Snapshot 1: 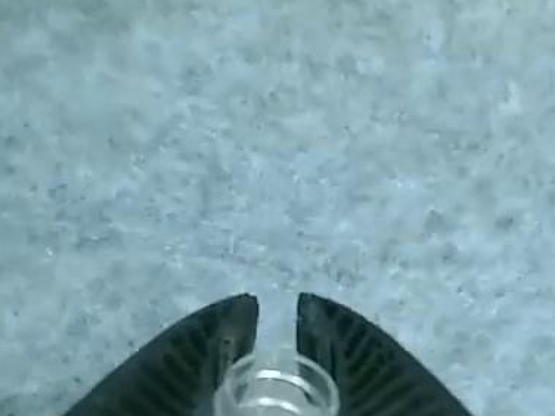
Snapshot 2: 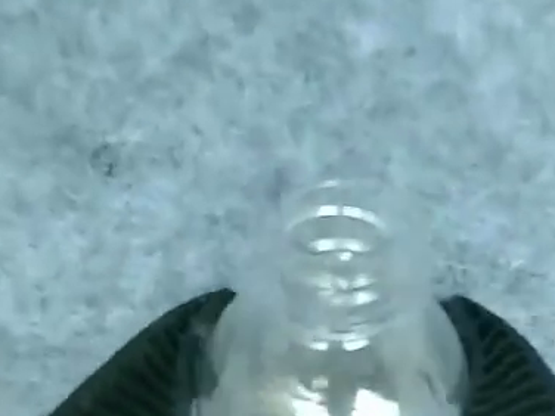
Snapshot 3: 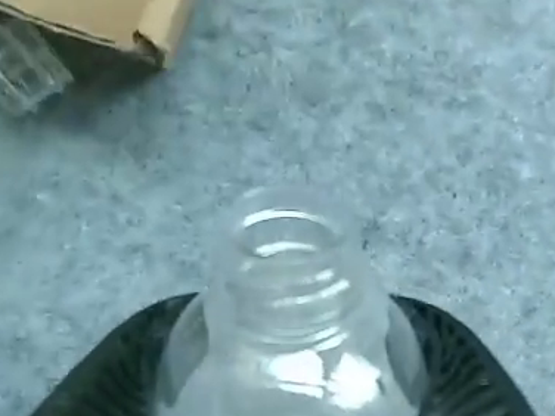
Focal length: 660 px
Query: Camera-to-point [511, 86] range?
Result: about 177 mm
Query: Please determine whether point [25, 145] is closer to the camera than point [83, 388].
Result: no
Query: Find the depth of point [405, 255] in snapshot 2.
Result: about 106 mm
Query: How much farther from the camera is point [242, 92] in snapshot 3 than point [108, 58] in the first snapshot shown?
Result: 24 mm
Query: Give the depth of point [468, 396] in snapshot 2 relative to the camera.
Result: about 95 mm
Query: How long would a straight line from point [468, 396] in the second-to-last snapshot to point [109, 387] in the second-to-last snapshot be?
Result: about 51 mm
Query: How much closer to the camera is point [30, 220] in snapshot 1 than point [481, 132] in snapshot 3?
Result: 25 mm
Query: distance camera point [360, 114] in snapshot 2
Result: about 99 mm
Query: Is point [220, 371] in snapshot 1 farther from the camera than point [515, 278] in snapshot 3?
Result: no
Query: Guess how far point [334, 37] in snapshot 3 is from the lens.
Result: about 172 mm
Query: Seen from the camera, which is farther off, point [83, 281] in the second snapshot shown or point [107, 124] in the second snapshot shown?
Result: point [83, 281] in the second snapshot shown
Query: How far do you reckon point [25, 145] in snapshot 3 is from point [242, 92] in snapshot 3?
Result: about 55 mm
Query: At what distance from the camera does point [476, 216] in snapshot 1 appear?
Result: about 161 mm
